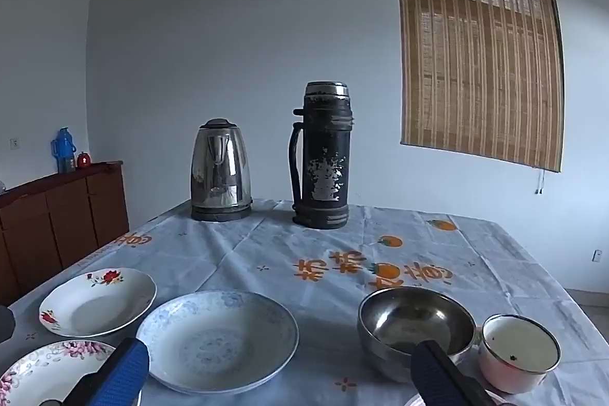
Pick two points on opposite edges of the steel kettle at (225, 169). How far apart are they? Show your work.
Real size ~ 14.4 cm
Endpoints: (191, 171), (248, 169)
Size in the image = sqrt((248 - 191)**2 + (171 - 169)**2) = 57 px
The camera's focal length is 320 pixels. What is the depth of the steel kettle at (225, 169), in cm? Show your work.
Depth = focal length * real size / size in the image = 320 * 14.4 / 57 = 80.8 cm
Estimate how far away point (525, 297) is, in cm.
44.2
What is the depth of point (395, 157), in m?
1.799
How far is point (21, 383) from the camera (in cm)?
22.5
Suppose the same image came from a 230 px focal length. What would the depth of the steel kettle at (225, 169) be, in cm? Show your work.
Depth = focal length * real size / size in the image = 230 * 14.4 / 57 = 58.1 cm
